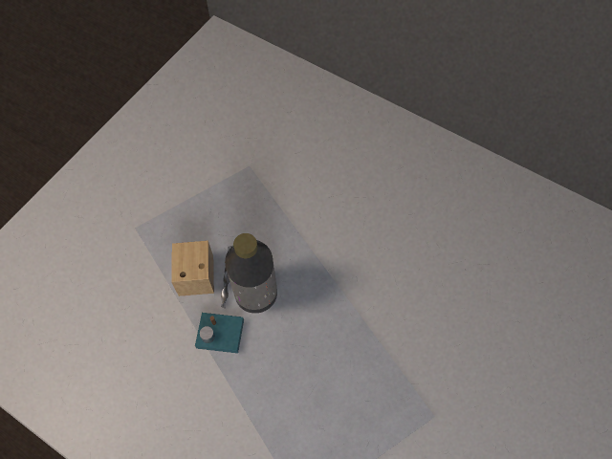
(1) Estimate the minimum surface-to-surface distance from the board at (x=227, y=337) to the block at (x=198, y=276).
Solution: Approx. 34 millimetres.
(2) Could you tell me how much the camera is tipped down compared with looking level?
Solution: Approx. 62°.
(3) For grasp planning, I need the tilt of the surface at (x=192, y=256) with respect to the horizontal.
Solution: Approx. 0°.
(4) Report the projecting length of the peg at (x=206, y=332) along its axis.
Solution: Approx. 18 millimetres.
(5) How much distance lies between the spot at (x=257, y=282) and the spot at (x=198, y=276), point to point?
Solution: Approx. 111 millimetres.
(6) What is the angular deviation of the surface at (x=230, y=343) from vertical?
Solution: Approx. 90°.
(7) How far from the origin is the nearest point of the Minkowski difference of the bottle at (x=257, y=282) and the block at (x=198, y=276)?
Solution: Approx. 31 millimetres.
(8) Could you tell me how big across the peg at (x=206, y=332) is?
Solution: Approx. 19 millimetres.
